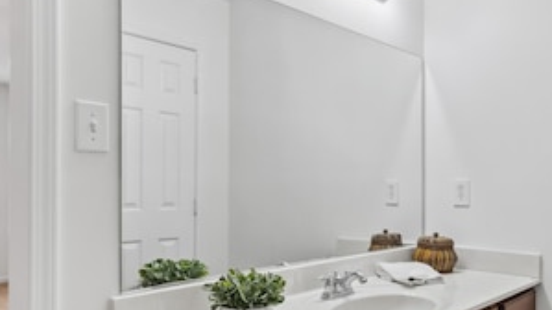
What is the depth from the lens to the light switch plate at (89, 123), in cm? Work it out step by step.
Opposite edges: (92, 101), (92, 152)
True size across the view ≈ 12.7 cm
Size in pixels = 152 - 101 = 51 px
Focal length ≈ 510 px
Depth = focal length × true size / size in pixels = 510 × 12.7 / 51 = 127.0 cm
